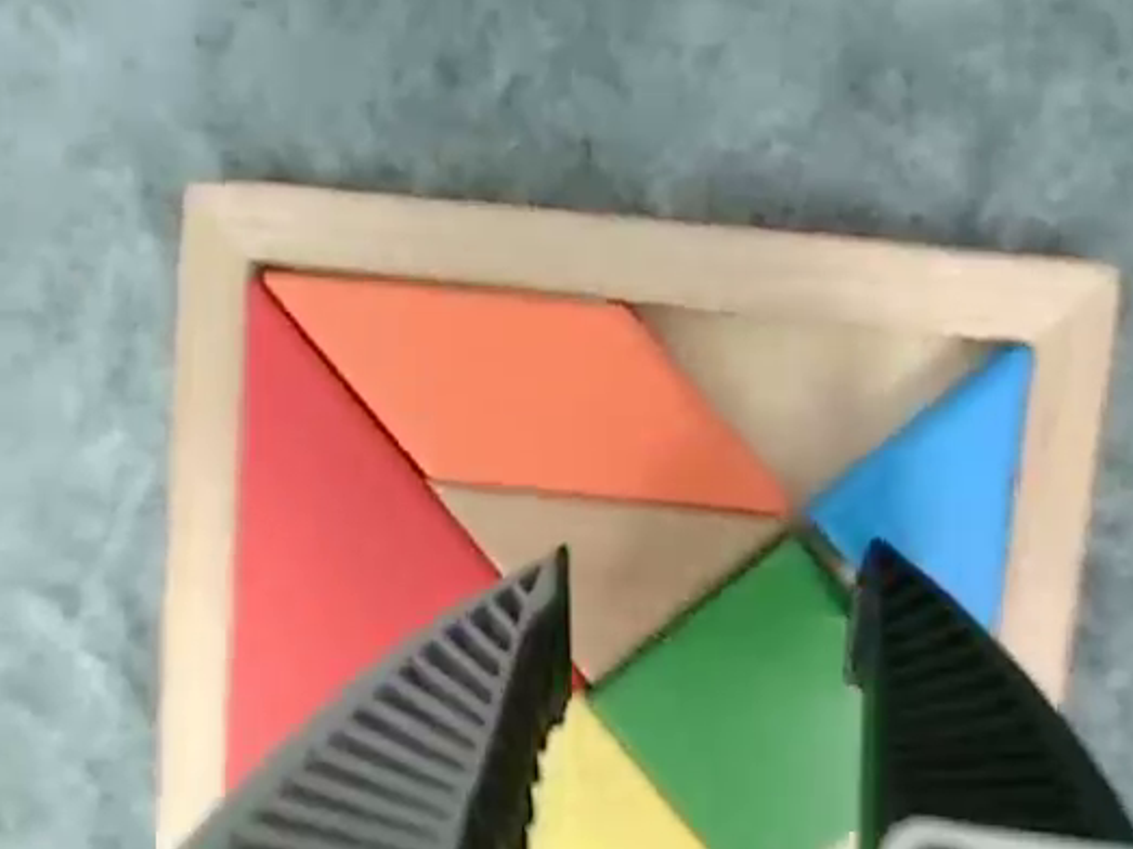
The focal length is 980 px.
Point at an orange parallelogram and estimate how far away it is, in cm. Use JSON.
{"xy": [525, 384], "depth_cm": 14.0}
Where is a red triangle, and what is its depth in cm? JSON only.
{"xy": [328, 525], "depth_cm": 14.7}
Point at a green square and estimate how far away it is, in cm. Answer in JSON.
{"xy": [739, 709], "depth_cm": 14.4}
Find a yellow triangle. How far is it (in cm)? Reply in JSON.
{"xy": [611, 837], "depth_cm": 14.8}
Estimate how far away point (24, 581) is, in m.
0.162
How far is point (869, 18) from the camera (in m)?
0.131
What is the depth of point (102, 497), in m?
0.158
